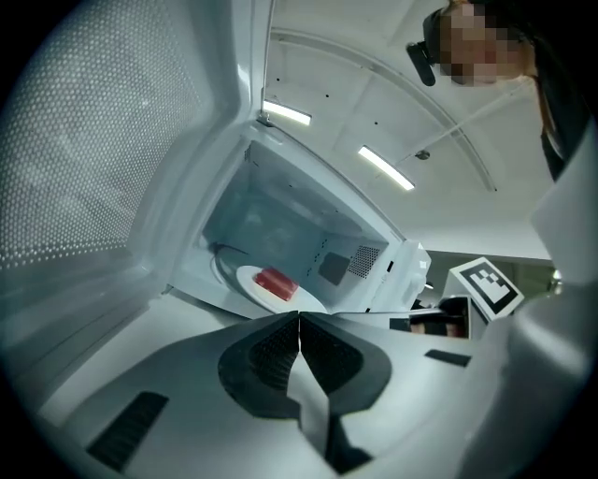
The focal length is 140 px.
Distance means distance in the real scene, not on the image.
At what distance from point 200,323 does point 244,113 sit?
0.764ft

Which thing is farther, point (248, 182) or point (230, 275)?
point (248, 182)

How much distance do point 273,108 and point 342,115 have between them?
4.688 ft

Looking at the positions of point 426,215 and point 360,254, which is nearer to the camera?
point 360,254

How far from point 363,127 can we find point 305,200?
3.339 m

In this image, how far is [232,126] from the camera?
9.9cm

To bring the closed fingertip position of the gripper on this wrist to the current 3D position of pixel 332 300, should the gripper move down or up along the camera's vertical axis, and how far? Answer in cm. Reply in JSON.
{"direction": "down", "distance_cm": 8.6}

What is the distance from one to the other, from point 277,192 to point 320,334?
331 millimetres

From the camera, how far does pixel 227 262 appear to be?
0.747ft

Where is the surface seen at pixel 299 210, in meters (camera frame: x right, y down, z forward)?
(-0.003, -0.083, 0.398)

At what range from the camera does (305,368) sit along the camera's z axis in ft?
0.493

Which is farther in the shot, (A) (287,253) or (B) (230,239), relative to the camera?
(A) (287,253)

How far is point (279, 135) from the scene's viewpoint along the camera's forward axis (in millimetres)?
152

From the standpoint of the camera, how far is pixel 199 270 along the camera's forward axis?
0.155 m

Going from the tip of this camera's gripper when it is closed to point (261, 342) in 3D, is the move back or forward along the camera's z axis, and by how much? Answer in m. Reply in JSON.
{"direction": "back", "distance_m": 0.051}

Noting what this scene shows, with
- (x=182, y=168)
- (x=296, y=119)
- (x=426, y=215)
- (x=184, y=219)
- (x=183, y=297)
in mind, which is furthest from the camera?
(x=426, y=215)

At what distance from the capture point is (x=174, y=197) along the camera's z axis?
0.284 feet

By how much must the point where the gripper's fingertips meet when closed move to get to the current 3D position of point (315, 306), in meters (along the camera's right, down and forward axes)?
(0.016, 0.058, 0.108)

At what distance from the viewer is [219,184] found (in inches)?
5.38

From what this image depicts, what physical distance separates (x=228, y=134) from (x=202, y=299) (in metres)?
0.186

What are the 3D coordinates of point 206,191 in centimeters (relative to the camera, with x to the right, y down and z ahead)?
(-9.5, -4.9, 12.4)

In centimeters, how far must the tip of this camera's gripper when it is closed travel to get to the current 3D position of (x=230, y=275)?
12.4

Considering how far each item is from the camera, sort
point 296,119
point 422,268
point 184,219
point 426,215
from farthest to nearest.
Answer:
point 426,215 > point 296,119 > point 422,268 > point 184,219

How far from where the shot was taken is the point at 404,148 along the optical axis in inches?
88.22

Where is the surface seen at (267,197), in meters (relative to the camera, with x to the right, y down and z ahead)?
(-0.093, -0.117, 0.387)

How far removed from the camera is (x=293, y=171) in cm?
17.7

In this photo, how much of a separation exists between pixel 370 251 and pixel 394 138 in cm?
334.1
